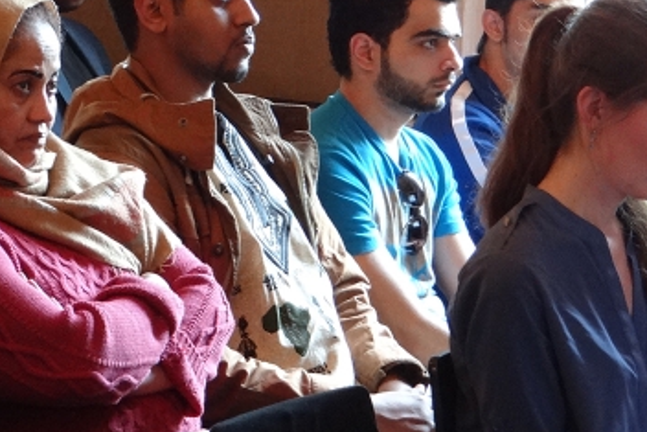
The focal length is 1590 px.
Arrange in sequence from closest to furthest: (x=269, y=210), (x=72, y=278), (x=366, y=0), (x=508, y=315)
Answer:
1. (x=508, y=315)
2. (x=72, y=278)
3. (x=269, y=210)
4. (x=366, y=0)

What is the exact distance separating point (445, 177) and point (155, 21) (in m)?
0.78

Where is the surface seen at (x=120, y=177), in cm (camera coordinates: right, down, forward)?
(-30, -6, 233)

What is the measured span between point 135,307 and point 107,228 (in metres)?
0.16

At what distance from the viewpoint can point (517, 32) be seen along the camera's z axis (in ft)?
11.7

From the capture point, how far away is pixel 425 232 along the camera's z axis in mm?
3085

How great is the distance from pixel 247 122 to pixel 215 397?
0.58 m

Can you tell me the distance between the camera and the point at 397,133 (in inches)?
121

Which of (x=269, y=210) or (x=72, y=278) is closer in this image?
(x=72, y=278)

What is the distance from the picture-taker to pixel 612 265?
72.9 inches

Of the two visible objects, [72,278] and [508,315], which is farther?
[72,278]

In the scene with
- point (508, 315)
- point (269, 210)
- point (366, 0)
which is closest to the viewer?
point (508, 315)

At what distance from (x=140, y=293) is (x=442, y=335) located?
2.80 ft

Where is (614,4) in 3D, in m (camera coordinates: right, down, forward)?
(0.34, -0.25, 1.86)

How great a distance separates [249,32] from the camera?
8.96 ft

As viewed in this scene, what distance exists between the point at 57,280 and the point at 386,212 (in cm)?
98

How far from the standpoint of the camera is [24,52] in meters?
2.21

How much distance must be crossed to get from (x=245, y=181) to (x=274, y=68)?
1.56 m

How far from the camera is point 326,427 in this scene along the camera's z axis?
1798 millimetres

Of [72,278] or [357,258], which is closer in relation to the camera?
[72,278]

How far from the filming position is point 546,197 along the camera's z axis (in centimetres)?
183

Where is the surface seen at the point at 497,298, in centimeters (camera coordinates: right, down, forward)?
(19, 9, 174)

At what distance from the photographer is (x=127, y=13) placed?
9.00ft
